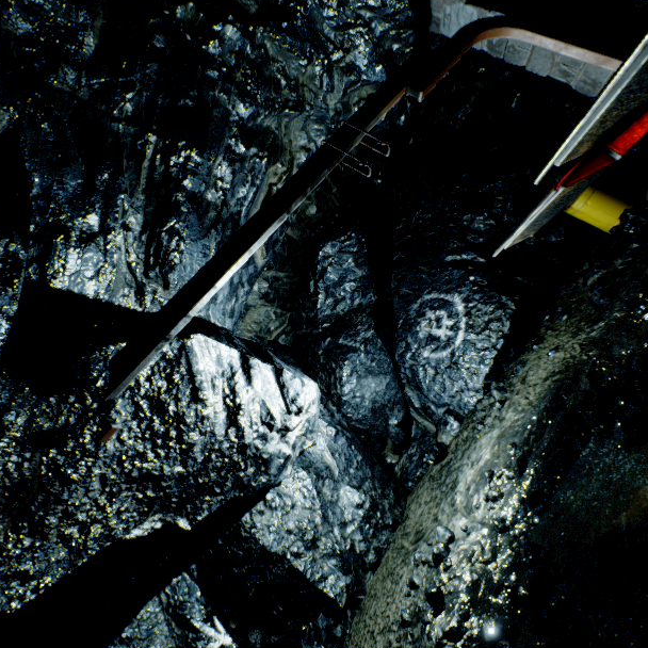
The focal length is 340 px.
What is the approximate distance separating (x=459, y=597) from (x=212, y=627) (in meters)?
4.07

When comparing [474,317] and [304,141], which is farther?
[474,317]

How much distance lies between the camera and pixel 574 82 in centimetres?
544

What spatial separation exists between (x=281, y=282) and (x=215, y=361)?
5643 millimetres

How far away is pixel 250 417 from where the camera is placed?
175 inches

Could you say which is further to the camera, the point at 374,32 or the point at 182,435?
the point at 374,32

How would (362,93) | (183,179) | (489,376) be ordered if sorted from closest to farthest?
(183,179) → (362,93) → (489,376)

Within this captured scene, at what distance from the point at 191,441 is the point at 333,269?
7271mm

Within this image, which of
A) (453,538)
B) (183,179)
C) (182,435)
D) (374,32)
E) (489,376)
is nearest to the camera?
(182,435)

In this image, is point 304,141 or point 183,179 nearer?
point 183,179

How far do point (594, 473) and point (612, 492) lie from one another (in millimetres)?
441

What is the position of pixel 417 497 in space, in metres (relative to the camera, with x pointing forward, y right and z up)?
(7.95, 2.19, -4.07)

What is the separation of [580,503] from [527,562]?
90 cm

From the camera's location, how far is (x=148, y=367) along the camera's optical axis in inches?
120

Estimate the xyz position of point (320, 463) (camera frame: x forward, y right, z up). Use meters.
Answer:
(8.04, -0.09, -3.30)

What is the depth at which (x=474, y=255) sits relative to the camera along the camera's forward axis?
902cm

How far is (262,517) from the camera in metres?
6.53

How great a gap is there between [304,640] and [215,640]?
1.43m

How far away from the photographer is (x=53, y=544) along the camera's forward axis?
2.17 metres

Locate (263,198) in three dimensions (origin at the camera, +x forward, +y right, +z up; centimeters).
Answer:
(623, -109, 227)

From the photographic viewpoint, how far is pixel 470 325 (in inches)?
344

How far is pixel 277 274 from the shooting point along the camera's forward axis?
8.82m

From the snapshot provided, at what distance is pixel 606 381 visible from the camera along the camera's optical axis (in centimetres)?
483
